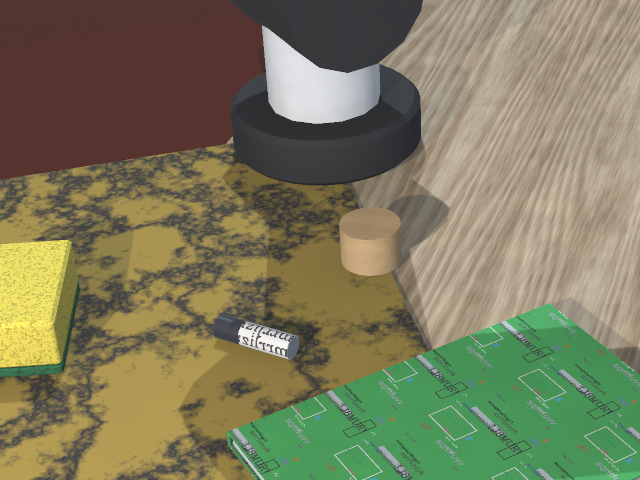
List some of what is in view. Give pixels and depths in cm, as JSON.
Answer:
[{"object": "cylinder", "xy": [370, 241], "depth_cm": 85.6}]

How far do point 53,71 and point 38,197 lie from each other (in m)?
2.442

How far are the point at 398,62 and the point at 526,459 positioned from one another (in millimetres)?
490

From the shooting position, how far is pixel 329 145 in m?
0.945

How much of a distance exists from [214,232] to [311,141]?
0.299 feet

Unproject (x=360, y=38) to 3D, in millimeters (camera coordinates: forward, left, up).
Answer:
(922, -26, 132)

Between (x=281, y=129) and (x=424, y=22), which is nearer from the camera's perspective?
(x=281, y=129)

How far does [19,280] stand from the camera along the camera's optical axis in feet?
2.695

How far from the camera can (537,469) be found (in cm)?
70.0

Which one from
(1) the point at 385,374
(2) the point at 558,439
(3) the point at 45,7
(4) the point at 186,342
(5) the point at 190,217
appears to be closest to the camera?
(2) the point at 558,439

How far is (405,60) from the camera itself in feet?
3.700

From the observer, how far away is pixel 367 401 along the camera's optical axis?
2.467ft

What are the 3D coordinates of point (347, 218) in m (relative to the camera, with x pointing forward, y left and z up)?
(0.878, -0.017, 0.013)

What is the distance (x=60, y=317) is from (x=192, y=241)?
0.134 meters

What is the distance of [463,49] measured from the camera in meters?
1.139

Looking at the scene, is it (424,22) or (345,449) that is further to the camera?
(424,22)

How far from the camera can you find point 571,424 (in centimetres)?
72.7

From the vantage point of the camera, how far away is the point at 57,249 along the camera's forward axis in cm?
84.7
